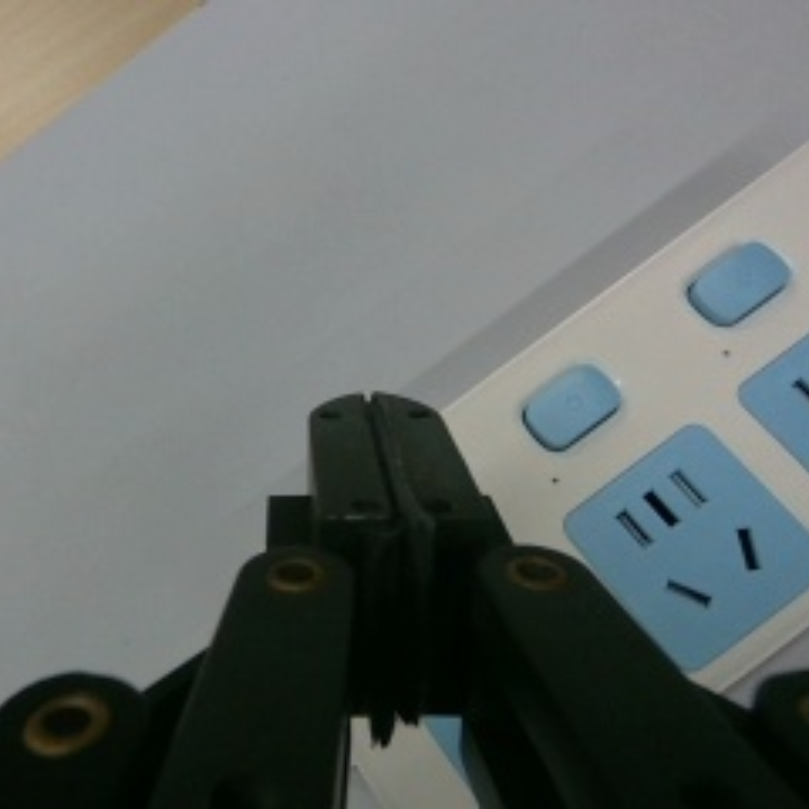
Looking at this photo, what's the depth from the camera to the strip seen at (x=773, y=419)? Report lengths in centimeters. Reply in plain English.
Along the camera's viewing axis, the strip seen at (x=773, y=419) is 13.8 centimeters out.

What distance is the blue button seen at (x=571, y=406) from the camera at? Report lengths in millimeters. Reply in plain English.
The blue button seen at (x=571, y=406) is at a depth of 145 millimeters.

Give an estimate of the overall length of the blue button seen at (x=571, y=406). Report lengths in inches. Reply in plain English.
Physically, the blue button seen at (x=571, y=406) is about 0.7 inches in length.

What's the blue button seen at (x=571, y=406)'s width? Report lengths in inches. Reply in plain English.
The blue button seen at (x=571, y=406) has a width of 0.5 inches.

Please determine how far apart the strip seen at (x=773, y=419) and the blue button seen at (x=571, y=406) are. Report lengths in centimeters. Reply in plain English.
Measured point to point, the strip seen at (x=773, y=419) and the blue button seen at (x=571, y=406) are 3.7 centimeters apart.

